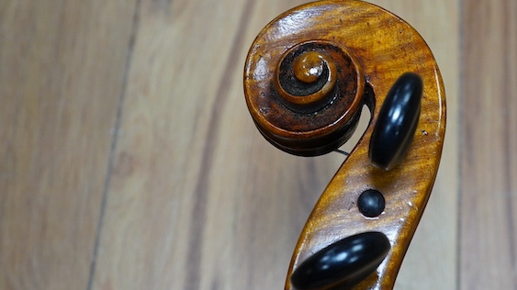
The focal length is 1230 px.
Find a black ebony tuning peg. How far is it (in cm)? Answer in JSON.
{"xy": [341, 264], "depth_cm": 24.5}
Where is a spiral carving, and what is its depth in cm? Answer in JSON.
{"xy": [304, 94], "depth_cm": 27.2}
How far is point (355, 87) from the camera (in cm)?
27.4
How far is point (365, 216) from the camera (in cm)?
27.6
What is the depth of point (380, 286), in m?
0.265
